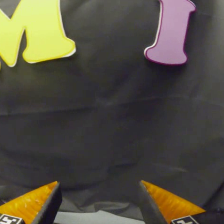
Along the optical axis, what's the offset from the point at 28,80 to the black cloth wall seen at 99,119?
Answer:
by 9.6cm
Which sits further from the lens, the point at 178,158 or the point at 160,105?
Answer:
The point at 178,158 is farther.
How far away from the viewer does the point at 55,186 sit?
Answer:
Close to 11.9cm.
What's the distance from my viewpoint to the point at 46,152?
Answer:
Roughly 54.3cm.
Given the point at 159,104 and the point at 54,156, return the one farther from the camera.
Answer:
The point at 54,156 lies farther out.
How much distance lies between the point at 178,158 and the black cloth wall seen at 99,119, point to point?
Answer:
Close to 36.0cm.
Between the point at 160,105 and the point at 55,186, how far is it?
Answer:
Around 41.1cm, point to point.
